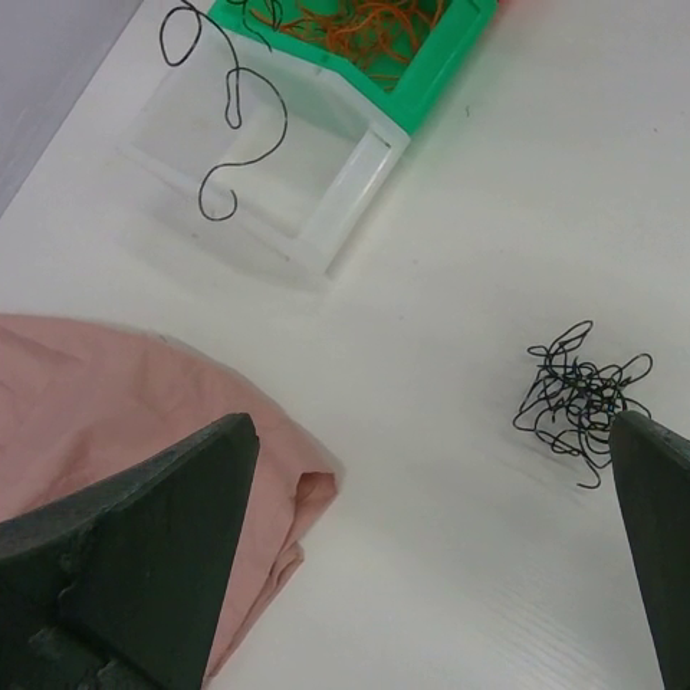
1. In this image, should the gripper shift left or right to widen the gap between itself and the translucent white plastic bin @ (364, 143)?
Right.
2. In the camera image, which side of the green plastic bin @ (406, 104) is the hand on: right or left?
Right.
